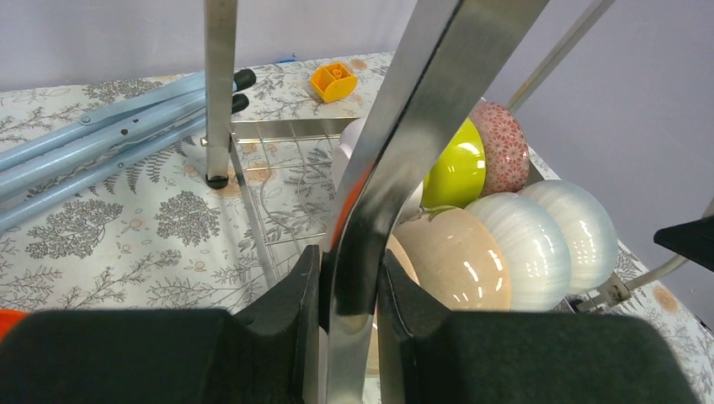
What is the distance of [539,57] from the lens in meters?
0.638

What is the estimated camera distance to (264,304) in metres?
0.086

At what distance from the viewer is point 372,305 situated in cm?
11.7

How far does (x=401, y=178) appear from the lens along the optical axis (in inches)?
3.54

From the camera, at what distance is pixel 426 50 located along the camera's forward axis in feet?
0.233

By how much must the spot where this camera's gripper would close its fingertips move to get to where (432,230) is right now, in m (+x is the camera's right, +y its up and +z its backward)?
(0.057, 0.001, -0.122)

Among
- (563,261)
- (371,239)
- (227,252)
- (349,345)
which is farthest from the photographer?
(227,252)

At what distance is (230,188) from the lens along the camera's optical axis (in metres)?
0.389

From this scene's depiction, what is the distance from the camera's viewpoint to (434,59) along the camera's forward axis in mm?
70

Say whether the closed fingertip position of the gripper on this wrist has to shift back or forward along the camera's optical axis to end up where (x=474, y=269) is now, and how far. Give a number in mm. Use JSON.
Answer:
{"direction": "forward", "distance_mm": 105}

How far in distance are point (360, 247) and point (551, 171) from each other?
609 millimetres

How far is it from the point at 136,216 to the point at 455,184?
0.301 m

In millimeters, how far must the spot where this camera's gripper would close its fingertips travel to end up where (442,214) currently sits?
158

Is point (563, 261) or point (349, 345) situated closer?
point (349, 345)

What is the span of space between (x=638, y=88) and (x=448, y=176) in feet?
1.417

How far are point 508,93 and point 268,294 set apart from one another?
722mm

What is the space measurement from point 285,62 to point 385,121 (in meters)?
0.518

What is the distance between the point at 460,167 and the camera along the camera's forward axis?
1.089 feet

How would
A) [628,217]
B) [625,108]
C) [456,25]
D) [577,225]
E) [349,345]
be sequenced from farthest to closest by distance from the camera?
[628,217] → [625,108] → [577,225] → [349,345] → [456,25]

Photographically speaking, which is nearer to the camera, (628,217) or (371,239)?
(371,239)

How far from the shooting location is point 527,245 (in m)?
0.279

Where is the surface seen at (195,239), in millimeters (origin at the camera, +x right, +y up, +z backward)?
(-156, -32, -345)

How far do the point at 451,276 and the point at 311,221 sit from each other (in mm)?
192

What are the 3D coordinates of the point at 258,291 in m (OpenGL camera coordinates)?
(-0.094, -0.080, -0.337)

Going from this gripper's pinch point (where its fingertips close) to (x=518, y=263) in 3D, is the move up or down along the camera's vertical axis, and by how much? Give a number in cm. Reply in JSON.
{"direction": "down", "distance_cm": 2.5}

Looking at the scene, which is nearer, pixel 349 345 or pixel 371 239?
pixel 371 239

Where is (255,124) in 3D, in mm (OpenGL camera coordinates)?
(-122, 96, -427)
